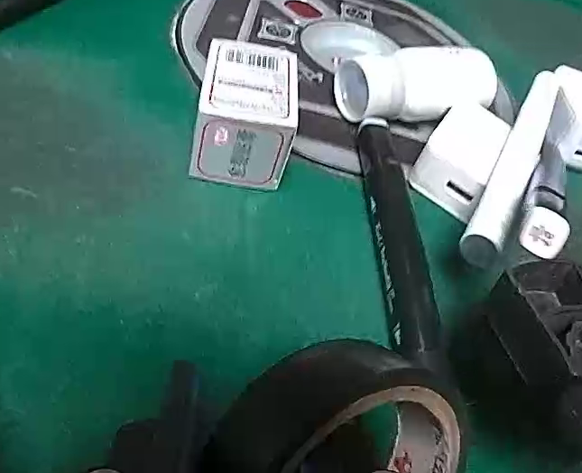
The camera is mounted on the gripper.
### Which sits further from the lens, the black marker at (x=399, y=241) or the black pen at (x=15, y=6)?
The black pen is farther.

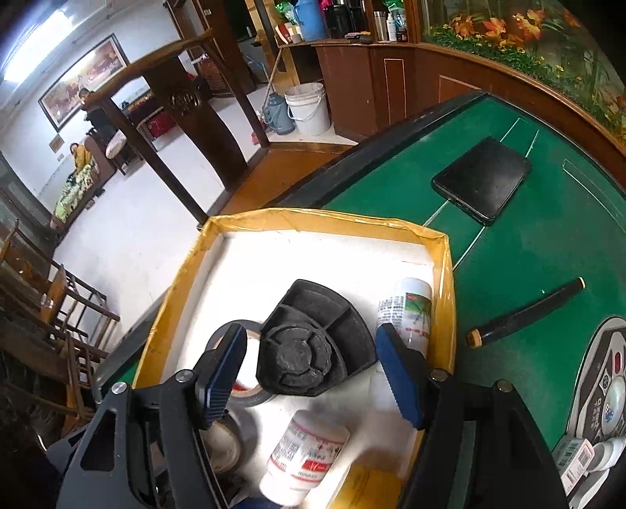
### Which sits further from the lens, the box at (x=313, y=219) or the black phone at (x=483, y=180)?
The black phone is farther.

